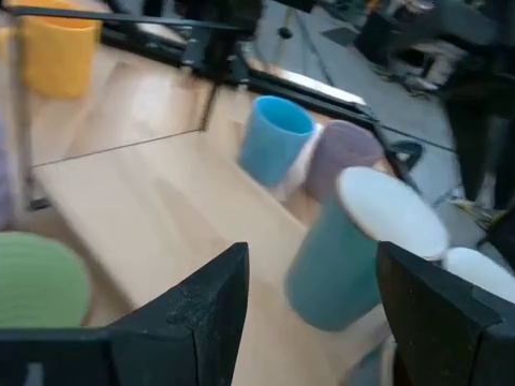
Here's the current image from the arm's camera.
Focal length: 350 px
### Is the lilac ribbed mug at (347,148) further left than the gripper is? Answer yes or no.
no

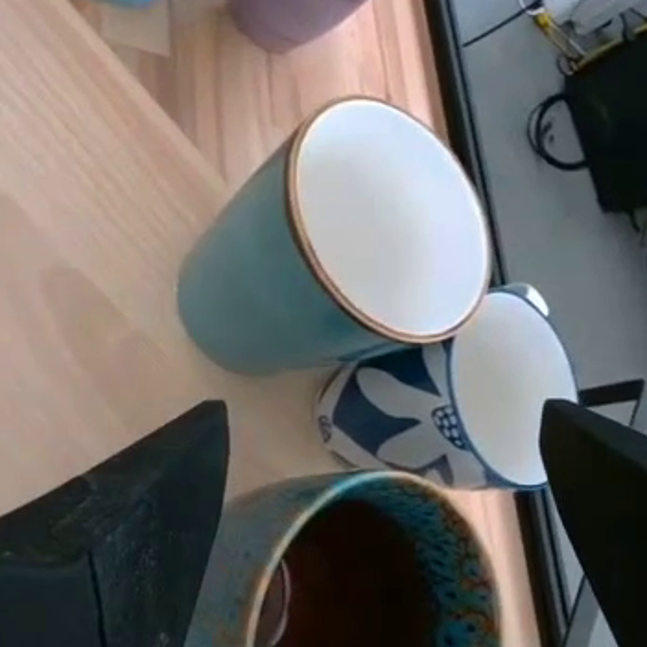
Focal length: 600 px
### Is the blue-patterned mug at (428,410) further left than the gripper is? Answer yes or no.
no

